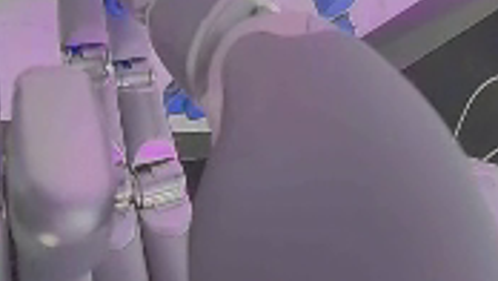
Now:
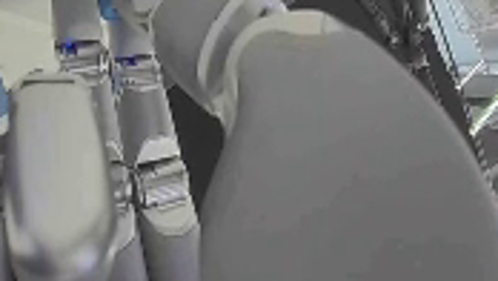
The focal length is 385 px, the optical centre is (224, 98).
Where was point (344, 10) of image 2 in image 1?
out of view
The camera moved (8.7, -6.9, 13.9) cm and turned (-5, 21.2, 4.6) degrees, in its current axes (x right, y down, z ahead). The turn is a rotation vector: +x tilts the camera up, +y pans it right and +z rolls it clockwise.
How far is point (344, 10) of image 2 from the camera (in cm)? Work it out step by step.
In image 1: out of view, so can't triangulate
Depth by eye ≈ 67.6 cm
